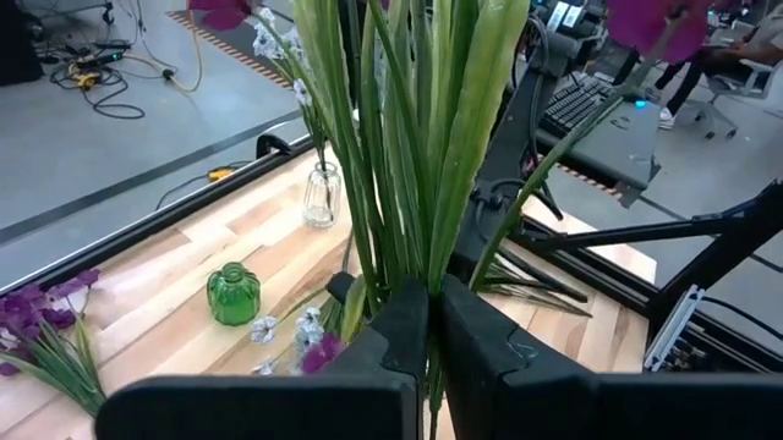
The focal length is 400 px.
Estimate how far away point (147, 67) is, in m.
2.593
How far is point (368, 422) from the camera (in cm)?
3.6
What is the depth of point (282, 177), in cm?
76.2
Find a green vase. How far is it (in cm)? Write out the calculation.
Location: (233, 286)
Opposite edges: (208, 294), (259, 294)
Size in the image = 259 − 208 = 51 px
Physical size ≈ 6.3 cm
Distance = focal length × physical size / size in the image = 400 × 6.3 / 51 = 49.4 cm
